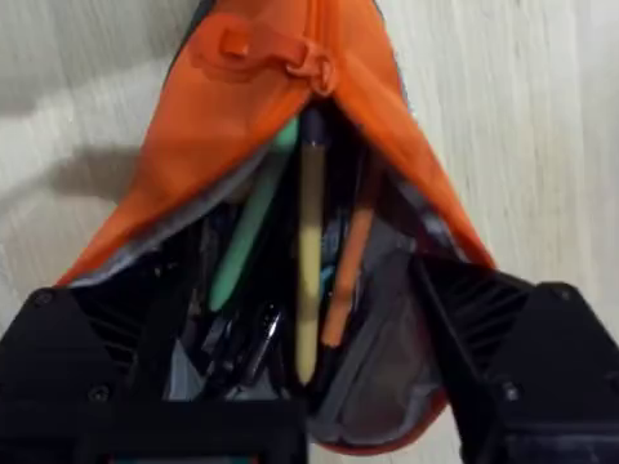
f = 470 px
hey which is further back, pixel 22,19 or the orange bag at pixel 255,142
(A) the orange bag at pixel 255,142
(B) pixel 22,19
Answer: B
From where this photo was taken, how far away is pixel 490,38?
(A) 13 cm
(B) 6 cm
(C) 26 cm
Answer: C
how far away is pixel 555,59 from the camera in this shot
(A) 10 cm
(B) 27 cm
(C) 16 cm
(D) 46 cm
Answer: B
i need the depth for pixel 10,56
(A) 21 cm
(B) 13 cm
Answer: A
So how far away from us is pixel 529,197 in this picture?
(A) 28 cm
(B) 14 cm
Answer: A
what is distance of pixel 103,89 to the camera
(A) 84 cm
(B) 22 cm
(C) 53 cm
(D) 34 cm
Answer: B
Could you estimate how far pixel 613,150 is from the camera?
(A) 29 cm
(B) 112 cm
(C) 57 cm
Answer: A
How much is the distance from the orange bag at pixel 255,142 to pixel 555,59?
(A) 5 cm
(B) 13 cm
(C) 20 cm
(D) 8 cm
Answer: C
